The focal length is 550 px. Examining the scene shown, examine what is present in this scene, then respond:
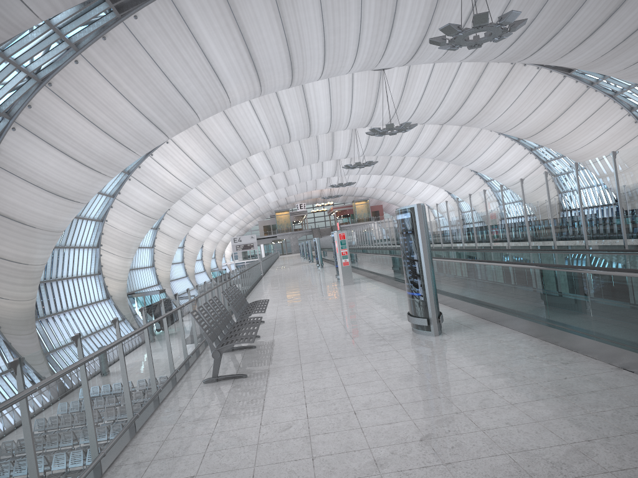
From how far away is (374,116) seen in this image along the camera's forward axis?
49249mm

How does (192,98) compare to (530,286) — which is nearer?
(530,286)

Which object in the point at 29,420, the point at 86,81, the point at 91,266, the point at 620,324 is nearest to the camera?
the point at 29,420

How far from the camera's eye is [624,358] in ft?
16.4

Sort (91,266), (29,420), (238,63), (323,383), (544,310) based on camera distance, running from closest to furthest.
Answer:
(29,420) → (323,383) → (544,310) → (238,63) → (91,266)

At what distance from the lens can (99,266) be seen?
152 ft

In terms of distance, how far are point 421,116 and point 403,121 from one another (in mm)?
1953

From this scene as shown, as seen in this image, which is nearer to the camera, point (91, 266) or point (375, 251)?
point (375, 251)

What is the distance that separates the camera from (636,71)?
34.3 meters

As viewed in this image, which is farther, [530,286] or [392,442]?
[530,286]

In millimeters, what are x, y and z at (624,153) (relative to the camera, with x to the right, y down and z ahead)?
(3979, -1116, 7195)

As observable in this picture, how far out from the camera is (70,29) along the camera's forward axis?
22.3 meters

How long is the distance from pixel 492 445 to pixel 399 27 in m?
28.7

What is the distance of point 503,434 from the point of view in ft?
12.8

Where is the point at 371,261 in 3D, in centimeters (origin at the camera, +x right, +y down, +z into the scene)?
(191, 83, 2010)

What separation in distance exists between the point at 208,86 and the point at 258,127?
16646 millimetres

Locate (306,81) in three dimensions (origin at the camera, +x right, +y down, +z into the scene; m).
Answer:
(-0.79, -9.78, 34.21)

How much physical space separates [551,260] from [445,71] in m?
38.0

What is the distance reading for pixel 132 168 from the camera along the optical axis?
43265mm

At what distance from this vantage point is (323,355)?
24.5 ft

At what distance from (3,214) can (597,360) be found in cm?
2888

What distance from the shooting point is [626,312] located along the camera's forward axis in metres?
5.06

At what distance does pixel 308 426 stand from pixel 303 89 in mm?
40922
